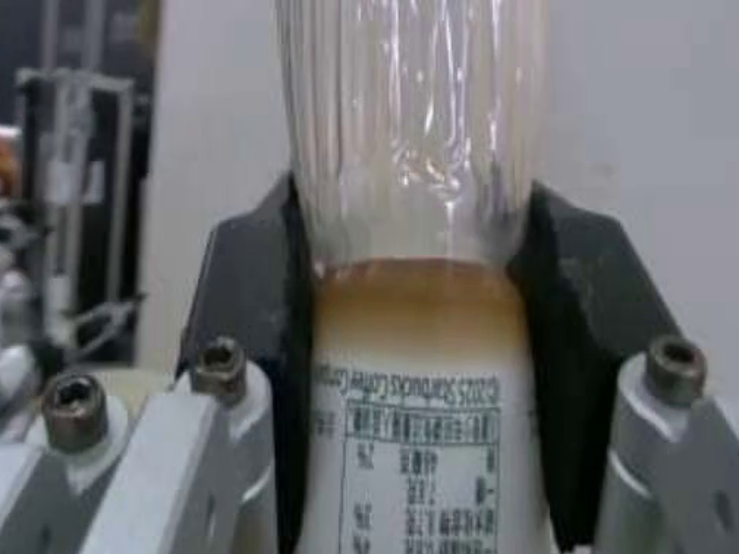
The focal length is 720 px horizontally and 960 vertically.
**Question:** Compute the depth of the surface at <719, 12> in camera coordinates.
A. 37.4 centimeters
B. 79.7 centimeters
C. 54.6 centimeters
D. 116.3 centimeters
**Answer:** B. 79.7 centimeters

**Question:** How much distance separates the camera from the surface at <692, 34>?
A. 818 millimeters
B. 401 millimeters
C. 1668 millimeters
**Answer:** A. 818 millimeters

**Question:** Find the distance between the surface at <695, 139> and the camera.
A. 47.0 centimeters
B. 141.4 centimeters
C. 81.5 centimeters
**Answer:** C. 81.5 centimeters

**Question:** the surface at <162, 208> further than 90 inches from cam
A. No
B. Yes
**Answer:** A. No

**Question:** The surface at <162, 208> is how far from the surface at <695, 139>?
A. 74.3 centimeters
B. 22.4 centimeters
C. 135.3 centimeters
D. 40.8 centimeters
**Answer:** C. 135.3 centimeters

